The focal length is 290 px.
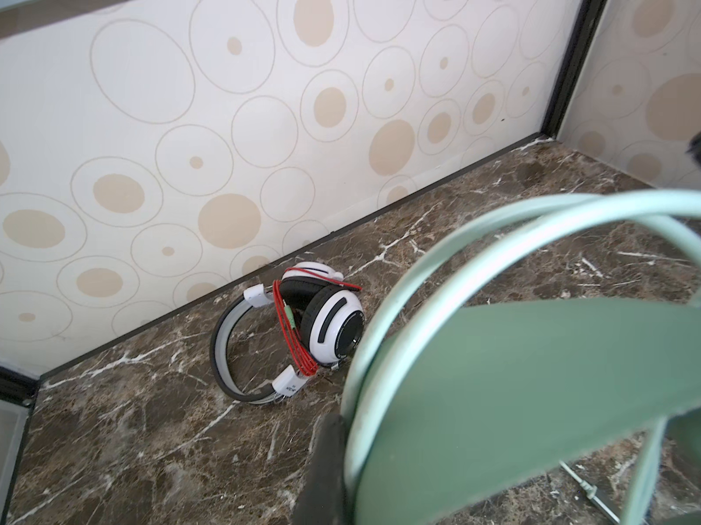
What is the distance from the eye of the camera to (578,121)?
0.674 metres

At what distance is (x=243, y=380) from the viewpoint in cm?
43.9

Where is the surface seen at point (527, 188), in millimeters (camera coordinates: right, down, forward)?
(352, -138, 586)

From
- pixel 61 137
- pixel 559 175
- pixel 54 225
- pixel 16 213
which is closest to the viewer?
pixel 61 137

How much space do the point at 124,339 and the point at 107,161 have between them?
30.6cm

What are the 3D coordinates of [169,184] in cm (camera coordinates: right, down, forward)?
(-27.2, -10.9, 44.1)

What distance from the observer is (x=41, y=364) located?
0.515 metres

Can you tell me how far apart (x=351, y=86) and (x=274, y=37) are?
13.4cm

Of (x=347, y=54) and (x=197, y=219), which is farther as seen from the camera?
(x=197, y=219)

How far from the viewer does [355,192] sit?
1.986 ft

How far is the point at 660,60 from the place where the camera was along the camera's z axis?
1.695 ft

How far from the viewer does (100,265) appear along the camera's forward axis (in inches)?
18.25

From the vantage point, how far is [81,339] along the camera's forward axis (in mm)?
521

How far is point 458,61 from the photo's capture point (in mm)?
527

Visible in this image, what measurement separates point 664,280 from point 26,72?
0.835 metres

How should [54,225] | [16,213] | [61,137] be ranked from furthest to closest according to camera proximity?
[54,225], [16,213], [61,137]

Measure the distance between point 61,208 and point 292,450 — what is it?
0.431 m

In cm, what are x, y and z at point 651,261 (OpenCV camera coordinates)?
(45.8, -0.2, 44.8)

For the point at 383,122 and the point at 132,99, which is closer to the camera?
the point at 132,99

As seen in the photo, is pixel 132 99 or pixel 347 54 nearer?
pixel 132 99

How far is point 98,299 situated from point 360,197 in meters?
0.497

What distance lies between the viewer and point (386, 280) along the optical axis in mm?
507

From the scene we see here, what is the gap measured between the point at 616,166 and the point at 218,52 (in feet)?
2.619
